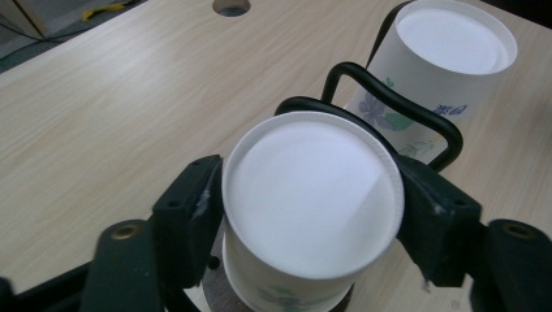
<question>Along the viewing direction, how far away is the spot at x=439, y=293?
(a) 20.2 cm
(b) 7.8 cm
(c) 4.8 cm
(d) 12.5 cm</question>
<answer>a</answer>
<question>Does the spot at x=55, y=74 appear closer to the camera than the spot at x=376, y=297 in this picture?
(a) No
(b) Yes</question>
<answer>a</answer>
<question>Does the camera see the spot at x=323, y=150 at a greater distance than the spot at x=376, y=59?
(a) Yes
(b) No</question>
<answer>b</answer>
<question>how far is it the spot at x=323, y=150 to the spot at x=376, y=297
(a) 15.8 cm
(b) 3.8 cm
(c) 7.8 cm
(d) 1.9 cm</question>
<answer>a</answer>
<question>Which one is more in the foreground, the spot at x=464, y=224 or the spot at x=483, y=40?
(a) the spot at x=483, y=40
(b) the spot at x=464, y=224</question>
<answer>b</answer>
<question>Using depth, how far is the spot at x=439, y=293 from the spot at x=483, y=40?
(a) 17.0 cm
(b) 10.0 cm
(c) 29.0 cm
(d) 49.5 cm</question>
<answer>a</answer>
